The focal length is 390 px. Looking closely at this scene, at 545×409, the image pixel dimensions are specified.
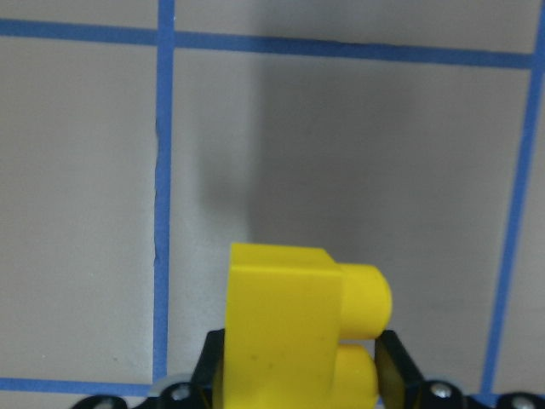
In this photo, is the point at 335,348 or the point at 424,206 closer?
the point at 335,348

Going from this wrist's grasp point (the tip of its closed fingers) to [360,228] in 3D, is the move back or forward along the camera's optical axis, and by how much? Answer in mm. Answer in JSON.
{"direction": "forward", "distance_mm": 112}

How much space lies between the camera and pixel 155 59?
253mm

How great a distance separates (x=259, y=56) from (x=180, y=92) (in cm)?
5.6

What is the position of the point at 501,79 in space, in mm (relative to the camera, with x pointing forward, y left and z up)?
(259, -149, 83)

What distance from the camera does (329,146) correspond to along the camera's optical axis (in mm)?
263

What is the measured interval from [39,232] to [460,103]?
0.295m

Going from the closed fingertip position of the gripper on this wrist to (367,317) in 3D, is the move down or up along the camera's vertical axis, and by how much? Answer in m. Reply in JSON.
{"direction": "up", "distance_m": 0.019}

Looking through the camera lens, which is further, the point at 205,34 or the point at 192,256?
the point at 192,256

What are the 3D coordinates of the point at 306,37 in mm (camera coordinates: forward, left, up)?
(252, -21, 107)

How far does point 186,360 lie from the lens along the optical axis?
0.284 m

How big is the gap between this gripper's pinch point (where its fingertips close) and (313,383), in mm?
28

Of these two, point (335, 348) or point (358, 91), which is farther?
point (358, 91)

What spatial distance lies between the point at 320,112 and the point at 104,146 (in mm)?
144

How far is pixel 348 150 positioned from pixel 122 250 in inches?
6.63

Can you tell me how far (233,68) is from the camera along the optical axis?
25.4 centimetres

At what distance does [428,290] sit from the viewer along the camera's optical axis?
0.281 metres

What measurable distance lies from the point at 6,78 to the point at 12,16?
3.8 cm

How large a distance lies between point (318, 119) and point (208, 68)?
0.078m

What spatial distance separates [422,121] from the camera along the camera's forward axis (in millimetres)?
262

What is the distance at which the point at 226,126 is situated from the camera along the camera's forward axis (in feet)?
0.853

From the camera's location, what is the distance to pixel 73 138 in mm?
259

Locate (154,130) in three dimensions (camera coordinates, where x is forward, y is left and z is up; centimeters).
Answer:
(26.0, 7.9, 5.0)

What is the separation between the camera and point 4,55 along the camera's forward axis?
25.0 centimetres

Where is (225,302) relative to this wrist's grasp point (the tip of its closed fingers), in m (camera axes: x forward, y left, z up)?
(0.118, 0.047, -0.011)
